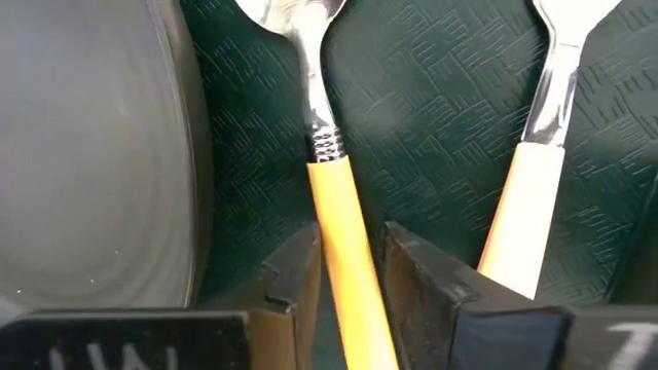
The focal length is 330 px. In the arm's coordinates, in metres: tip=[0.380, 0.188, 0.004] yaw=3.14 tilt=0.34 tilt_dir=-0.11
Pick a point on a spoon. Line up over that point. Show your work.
Spoon: at (331, 195)
Where the gripper would land: (360, 241)
Error right in the image ≈ -0.009 m
Error up in the image ≈ 0.017 m
Image right, in the arm's axes = (cos(yaw), sin(yaw)) = (cos(3.14), sin(3.14)) = (-1.000, 0.002)
Image up, in the arm's axes = (-sin(yaw), cos(yaw)) = (-0.002, -1.000)
Move = error right × image right + error up × image up = -0.009 × (-1.000, 0.002) + 0.017 × (-0.002, -1.000) = (0.009, -0.017) m
Goal = tip + move = (0.380, 0.188) + (0.009, -0.017) = (0.389, 0.171) m
Length of the move = √(0.009² + (-0.017)²) = 0.019 m
Already lined up (within 0.02 m)? 0.019 < 0.02, so yes
